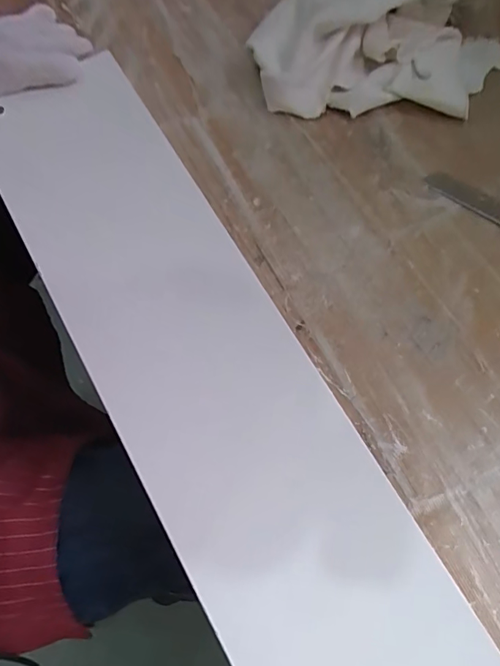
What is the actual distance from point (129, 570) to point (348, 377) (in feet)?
0.727

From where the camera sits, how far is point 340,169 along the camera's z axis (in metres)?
0.376

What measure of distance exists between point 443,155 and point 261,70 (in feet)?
0.533

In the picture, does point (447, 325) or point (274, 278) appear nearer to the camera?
point (447, 325)

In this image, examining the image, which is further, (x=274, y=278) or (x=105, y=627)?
(x=105, y=627)

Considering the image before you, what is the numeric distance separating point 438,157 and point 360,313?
0.153 metres

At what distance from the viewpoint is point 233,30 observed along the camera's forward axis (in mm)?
473

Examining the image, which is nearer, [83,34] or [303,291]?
[303,291]

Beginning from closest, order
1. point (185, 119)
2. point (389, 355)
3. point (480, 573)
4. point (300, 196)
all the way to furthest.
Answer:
point (480, 573), point (389, 355), point (300, 196), point (185, 119)

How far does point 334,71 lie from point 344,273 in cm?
17.2

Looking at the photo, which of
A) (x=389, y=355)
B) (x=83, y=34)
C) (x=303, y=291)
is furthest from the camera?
(x=83, y=34)

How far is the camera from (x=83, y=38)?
471mm

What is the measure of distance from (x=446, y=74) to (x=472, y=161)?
0.074m

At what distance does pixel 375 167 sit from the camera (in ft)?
1.231

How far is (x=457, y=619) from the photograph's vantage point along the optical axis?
0.658 ft

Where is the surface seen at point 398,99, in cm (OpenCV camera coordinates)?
(12.8, -18.6, 39.3)

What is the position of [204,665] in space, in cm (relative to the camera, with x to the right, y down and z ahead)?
(-9.9, 72.4, 86.9)

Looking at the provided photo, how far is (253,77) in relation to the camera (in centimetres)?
42.1

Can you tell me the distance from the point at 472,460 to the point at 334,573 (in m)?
0.113

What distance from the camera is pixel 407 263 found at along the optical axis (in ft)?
1.081

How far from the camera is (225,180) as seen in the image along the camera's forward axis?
1.281 feet

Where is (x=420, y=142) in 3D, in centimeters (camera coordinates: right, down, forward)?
(14.3, -14.9, 37.7)

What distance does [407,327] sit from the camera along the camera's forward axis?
0.999 feet
